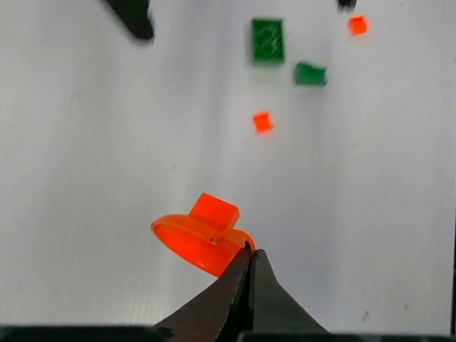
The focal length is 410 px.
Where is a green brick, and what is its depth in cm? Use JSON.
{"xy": [266, 30], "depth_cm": 39.8}
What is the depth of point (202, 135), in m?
0.388
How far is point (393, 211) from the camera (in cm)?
40.0
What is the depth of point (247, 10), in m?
0.422
